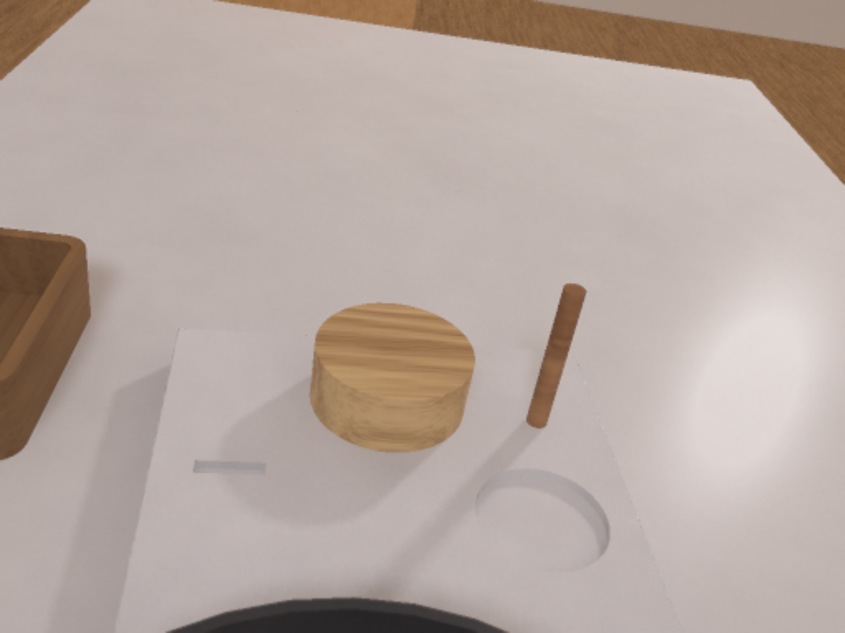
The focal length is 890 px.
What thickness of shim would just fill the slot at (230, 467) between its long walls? 0.005 m
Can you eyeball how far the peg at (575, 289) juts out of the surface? 0.053 m
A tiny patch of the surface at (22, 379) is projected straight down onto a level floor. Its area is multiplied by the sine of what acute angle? 0 deg
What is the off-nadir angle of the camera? 56 deg
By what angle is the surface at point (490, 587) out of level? 0 deg
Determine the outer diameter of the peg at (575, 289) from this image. 0.007 m
